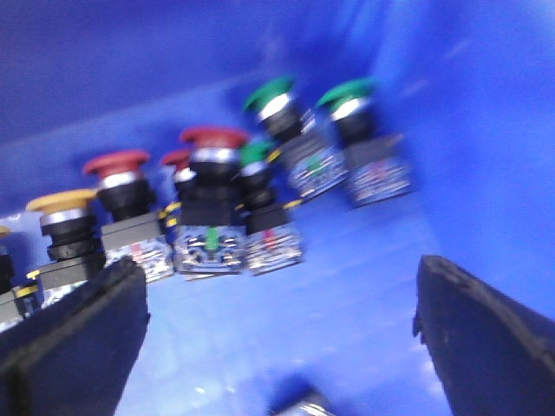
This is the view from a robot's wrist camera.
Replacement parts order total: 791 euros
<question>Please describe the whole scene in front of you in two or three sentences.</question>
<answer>A row of small push buttons with orange, red and green caps and dark bodies sits on a blue surface, with blue walls behind and to the right. Another dark object is partly visible at the bottom of the view. My two dark gripper fingers show at the lower left and lower right.</answer>
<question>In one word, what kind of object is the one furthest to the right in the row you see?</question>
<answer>Button</answer>
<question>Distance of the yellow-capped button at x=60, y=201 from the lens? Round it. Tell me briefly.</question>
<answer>It's about 23 cm away.</answer>
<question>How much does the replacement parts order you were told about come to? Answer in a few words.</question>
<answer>791 euros</answer>
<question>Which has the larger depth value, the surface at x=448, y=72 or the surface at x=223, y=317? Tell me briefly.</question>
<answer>I think the surface at x=223, y=317.</answer>
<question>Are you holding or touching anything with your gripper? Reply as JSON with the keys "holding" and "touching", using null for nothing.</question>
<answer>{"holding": null, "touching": null}</answer>
